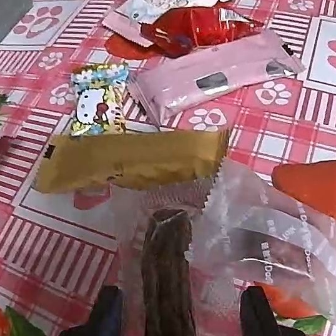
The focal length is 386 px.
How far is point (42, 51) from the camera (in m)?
0.26
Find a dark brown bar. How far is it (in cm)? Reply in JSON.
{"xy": [170, 301], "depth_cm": 12.4}
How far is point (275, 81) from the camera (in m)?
0.21
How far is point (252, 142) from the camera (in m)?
0.19
